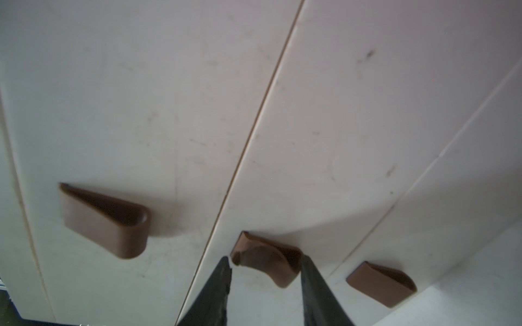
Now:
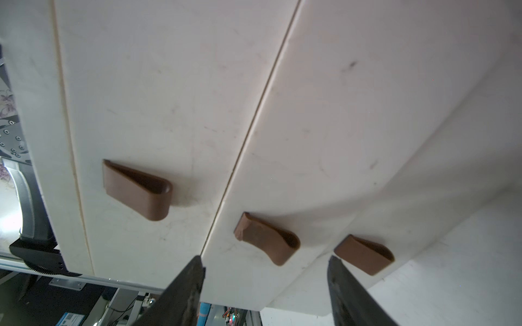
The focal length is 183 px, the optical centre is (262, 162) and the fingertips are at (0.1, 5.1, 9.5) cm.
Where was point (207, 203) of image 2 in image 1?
[195, 232]
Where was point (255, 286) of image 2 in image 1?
[257, 315]
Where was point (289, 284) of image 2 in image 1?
[294, 309]
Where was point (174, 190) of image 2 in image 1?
[154, 218]
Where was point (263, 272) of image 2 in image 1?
[264, 299]
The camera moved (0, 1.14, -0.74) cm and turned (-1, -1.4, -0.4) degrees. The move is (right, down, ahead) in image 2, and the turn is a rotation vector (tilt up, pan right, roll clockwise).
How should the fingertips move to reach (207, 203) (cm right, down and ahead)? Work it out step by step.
Same point in image 1: (195, 232)
Lens distortion: small
Corrected for the turn = (195, 232) rotated by (1, 1.4, 0.4) degrees = (200, 227)
Shift in y = 227 - 203 = 24 px
Pixels from centre = 227 - 162 = 65 px
Depth = (focal length × move down - pixels from centre × move ahead) / shift = (183 × 1.14 - 65 × (-0.74)) / 24 = (208.62 - (-48.1)) / 24 = 256.72 / 24 = 10.7 cm
Right of the camera ≈ -3.3 cm
Down from the camera ≈ 2.2 cm
Offset = (right, down, depth) - fingertips = (-3.3, 2.2, 10.7) - (0.1, 5.1, 9.5) = (-3.4, -2.9, 1.2) cm
Between the fingers? no
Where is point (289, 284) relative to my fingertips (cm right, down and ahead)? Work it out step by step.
Same point in image 1: (294, 309)
Lens distortion: small
Corrected for the turn = (294, 309) rotated by (1, 1.4, 0.4) degrees = (297, 305)
Shift in y = 305 - 284 = 21 px
Pixels from centre = 305 - 162 = 143 px
Depth = (focal length × move down - pixels from centre × move ahead) / shift = (183 × 1.14 - 143 × (-0.74)) / 21 = (208.62 - (-105.82)) / 21 = 314.44 / 21 = 15.0 cm
Right of the camera ≈ 2.2 cm
Down from the camera ≈ 9.4 cm
Offset = (right, down, depth) - fingertips = (2.2, 9.4, 15.0) - (0.1, 5.1, 9.5) = (2.1, 4.3, 5.5) cm
Between the fingers? no
